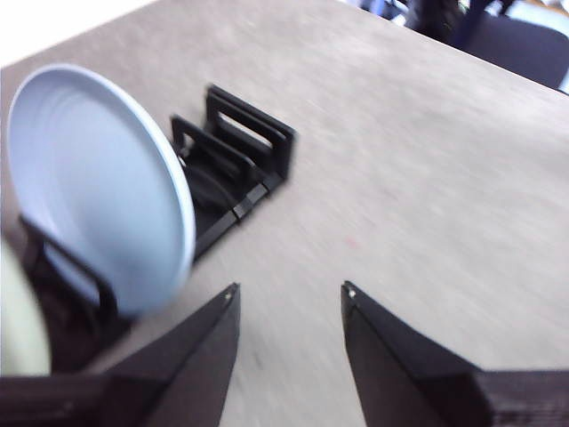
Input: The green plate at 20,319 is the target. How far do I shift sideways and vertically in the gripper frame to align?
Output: Left: 14.0 centimeters / down: 5.3 centimeters.
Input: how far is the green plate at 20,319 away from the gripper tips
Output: 16.3 centimeters.
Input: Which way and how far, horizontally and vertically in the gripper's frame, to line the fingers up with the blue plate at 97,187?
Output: Left: 15.6 centimeters / down: 2.2 centimeters.
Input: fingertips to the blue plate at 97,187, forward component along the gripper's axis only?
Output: 19.8 centimeters.
